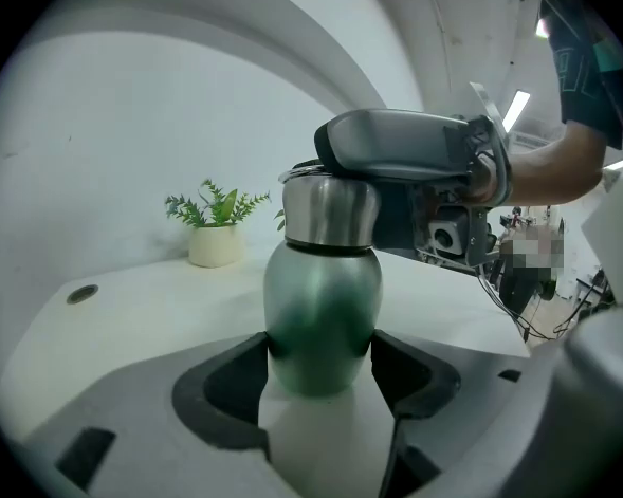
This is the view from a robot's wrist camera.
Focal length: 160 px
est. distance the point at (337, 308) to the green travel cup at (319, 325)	0.4 inches
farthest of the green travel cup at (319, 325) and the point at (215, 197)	the point at (215, 197)
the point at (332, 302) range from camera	2.4 inches
